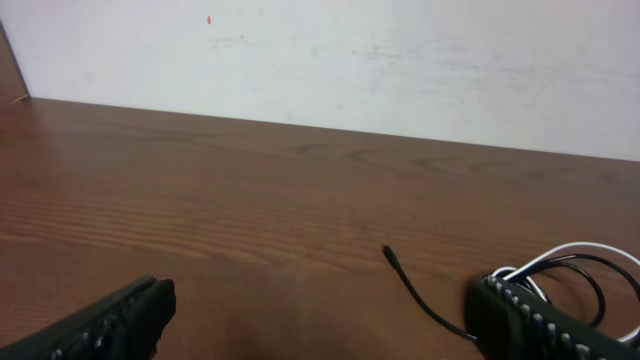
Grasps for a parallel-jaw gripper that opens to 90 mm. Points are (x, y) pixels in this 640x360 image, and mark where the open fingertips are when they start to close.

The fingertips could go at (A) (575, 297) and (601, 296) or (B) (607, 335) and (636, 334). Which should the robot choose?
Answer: A

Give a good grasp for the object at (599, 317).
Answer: [[566, 302], [609, 293]]

